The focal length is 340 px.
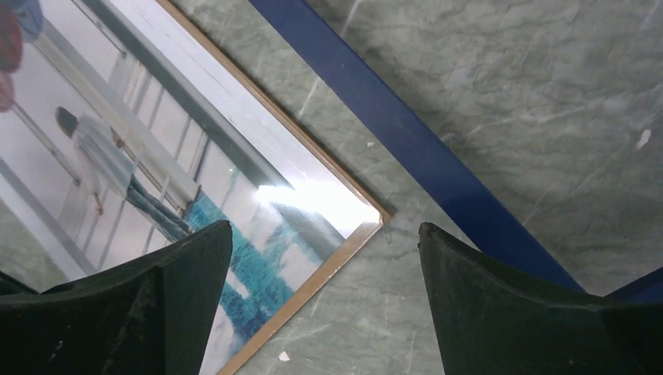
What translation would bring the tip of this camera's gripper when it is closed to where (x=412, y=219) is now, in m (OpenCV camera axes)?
(0.050, 0.001, 0.052)

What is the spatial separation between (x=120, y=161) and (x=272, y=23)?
0.611 ft

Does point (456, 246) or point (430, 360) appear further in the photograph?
point (430, 360)

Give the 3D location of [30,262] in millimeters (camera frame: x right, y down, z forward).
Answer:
(-356, 88, 389)

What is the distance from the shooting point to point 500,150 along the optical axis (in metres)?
0.176

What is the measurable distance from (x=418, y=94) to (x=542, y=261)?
0.338ft

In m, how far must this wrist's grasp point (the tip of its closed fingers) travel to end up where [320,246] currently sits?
0.077

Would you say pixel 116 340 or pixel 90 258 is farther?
pixel 90 258

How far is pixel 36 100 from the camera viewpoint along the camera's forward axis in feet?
1.047

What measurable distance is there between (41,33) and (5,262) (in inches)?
11.65

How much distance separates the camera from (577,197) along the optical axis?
16.7 cm

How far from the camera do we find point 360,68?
178 millimetres

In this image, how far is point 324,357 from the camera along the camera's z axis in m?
0.248

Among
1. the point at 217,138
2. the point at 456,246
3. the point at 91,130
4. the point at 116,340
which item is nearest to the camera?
the point at 116,340

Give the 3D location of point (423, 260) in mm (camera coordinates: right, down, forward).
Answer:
(36, 31, 143)

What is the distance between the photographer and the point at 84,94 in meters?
0.289

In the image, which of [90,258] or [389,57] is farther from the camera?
[90,258]

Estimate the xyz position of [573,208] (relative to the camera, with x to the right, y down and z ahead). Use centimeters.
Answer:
(11.8, 1.1, 16.8)

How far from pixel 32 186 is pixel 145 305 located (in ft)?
1.261

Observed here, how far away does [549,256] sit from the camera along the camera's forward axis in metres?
0.151

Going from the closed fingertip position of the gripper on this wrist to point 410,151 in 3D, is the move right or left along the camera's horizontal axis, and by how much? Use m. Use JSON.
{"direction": "right", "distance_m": 0.043}

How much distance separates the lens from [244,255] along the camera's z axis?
0.251 meters

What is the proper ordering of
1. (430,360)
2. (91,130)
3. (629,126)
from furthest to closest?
1. (91,130)
2. (430,360)
3. (629,126)

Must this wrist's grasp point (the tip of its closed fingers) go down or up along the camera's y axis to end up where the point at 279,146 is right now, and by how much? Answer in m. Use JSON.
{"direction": "up", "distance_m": 0.044}

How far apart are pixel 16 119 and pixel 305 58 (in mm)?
340

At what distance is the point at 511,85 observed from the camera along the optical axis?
168 mm

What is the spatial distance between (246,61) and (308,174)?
0.086m
